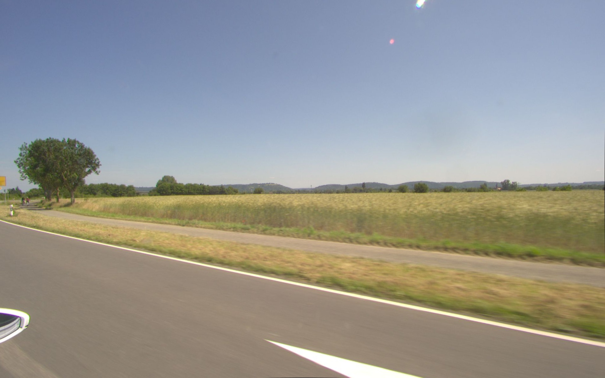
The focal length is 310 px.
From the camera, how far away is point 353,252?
9.18m

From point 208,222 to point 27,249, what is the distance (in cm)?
867

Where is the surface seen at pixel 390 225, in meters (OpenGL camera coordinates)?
(3.43, -1.17, -12.16)

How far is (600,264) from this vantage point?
7.41 m

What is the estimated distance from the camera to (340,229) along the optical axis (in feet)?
43.4

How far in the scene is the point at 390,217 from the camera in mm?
12443

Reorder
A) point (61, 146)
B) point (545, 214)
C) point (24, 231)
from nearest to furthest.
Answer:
1. point (545, 214)
2. point (24, 231)
3. point (61, 146)

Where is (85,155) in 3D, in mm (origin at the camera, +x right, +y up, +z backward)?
(-31413, 5462, -44651)

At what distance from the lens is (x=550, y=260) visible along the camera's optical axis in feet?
26.0

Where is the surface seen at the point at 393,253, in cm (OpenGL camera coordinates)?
(268, -166, -916)

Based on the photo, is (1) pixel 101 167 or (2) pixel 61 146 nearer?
(2) pixel 61 146

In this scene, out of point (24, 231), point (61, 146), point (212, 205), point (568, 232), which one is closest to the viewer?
point (568, 232)

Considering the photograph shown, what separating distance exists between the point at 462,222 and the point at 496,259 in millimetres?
2726

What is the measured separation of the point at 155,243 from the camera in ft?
33.2

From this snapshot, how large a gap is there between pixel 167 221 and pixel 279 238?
10.1 metres

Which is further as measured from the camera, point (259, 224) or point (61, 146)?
point (61, 146)

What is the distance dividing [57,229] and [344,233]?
13.4 m

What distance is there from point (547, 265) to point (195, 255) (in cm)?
881

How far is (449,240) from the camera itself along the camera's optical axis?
1011 cm

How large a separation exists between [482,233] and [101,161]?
1968 inches

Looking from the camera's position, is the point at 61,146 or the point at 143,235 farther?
the point at 61,146

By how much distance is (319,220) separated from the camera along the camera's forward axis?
14.2 meters

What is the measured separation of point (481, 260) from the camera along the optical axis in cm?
826
